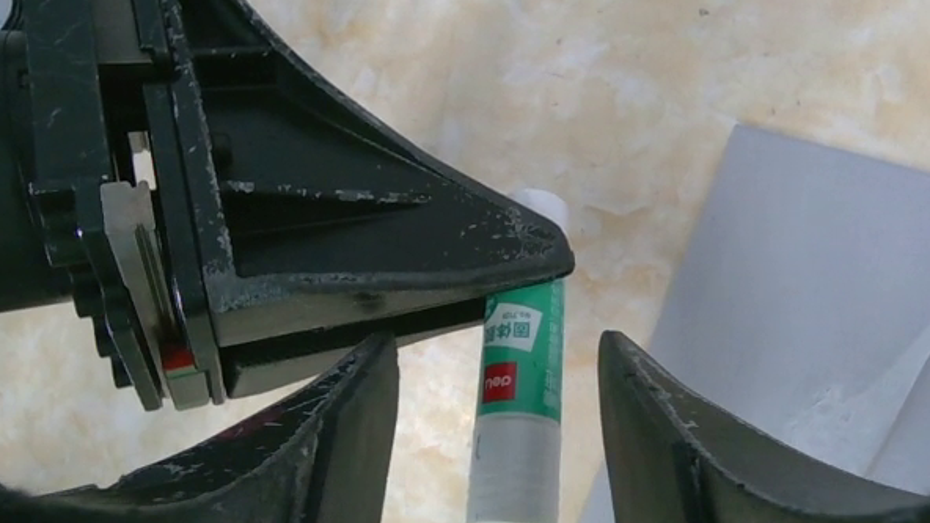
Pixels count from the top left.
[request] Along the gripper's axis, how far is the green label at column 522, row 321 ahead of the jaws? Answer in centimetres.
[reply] 1.0 centimetres
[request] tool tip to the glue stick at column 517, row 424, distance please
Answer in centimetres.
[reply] 1.7 centimetres
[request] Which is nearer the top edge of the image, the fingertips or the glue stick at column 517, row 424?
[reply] the fingertips
